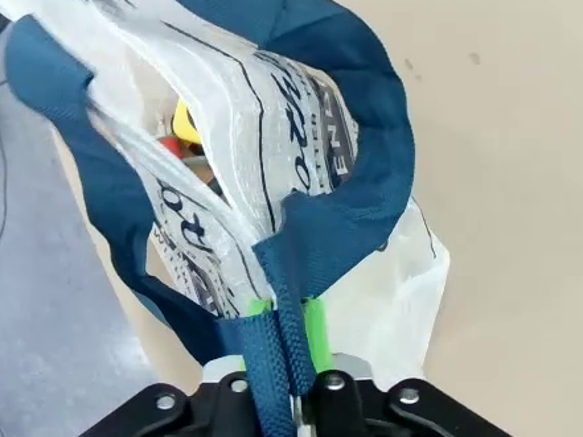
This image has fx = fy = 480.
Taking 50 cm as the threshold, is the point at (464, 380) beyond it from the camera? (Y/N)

N

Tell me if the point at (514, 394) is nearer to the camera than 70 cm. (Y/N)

Y

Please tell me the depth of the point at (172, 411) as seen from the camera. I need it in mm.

99 mm

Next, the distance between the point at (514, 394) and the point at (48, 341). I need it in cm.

144.5 cm

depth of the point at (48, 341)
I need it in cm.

139.2 cm

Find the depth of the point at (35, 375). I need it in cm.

140.0 cm

